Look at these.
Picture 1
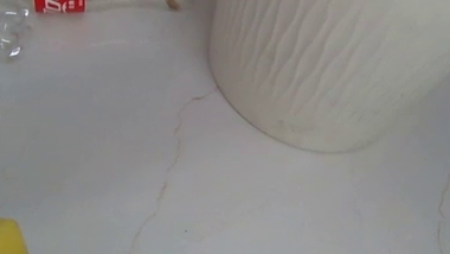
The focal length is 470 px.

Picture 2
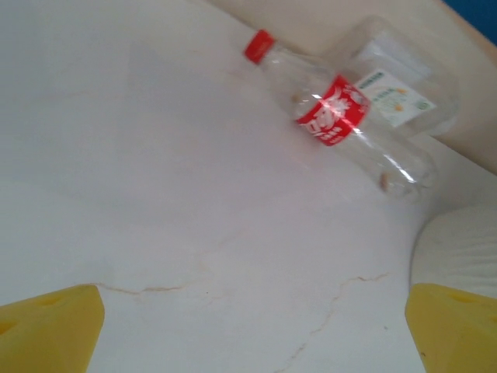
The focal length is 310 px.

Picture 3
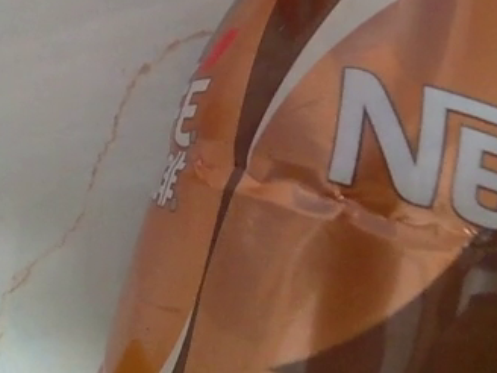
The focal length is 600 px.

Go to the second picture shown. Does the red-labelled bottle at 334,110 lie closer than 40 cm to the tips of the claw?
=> yep
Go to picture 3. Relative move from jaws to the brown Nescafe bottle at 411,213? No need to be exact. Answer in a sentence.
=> 2 cm to the right, 4 cm up and 2 cm back to get there.
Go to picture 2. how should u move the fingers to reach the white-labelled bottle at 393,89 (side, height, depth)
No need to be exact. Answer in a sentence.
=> Go 15 cm to the right, 3 cm up and 26 cm forward.
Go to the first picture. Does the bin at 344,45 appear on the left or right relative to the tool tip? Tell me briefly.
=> Should be right.
